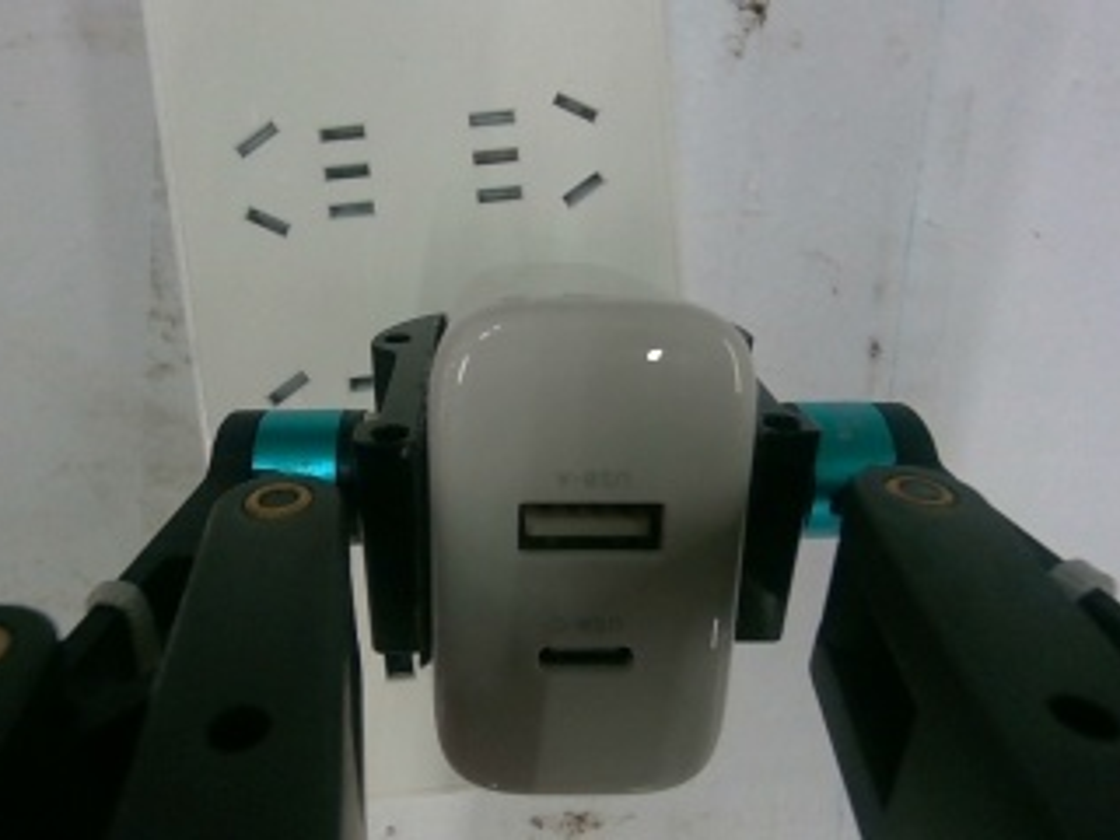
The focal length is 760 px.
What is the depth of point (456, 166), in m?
0.129
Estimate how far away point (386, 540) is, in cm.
8.7
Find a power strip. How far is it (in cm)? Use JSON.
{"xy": [407, 159], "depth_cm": 12.8}
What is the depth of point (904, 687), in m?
0.067
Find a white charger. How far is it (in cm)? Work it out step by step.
Pixel: (589, 540)
Endpoints: (432, 544), (740, 544)
Apparent size = 740 - 432 = 308 px
Real size ~ 3.4 cm
Distance from the camera = focal length * real size / apparent size = 760 * 3.4 / 308 = 8.4 cm
